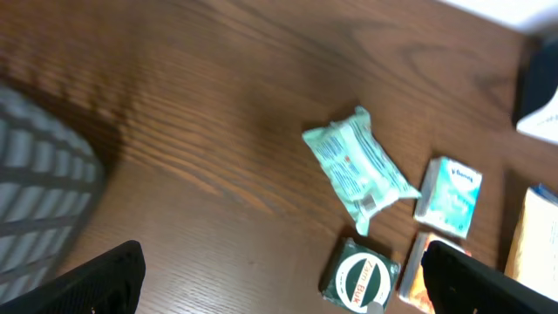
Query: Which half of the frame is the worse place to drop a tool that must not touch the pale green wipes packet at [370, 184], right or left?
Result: right
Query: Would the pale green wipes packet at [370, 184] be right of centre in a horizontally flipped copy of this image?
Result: no
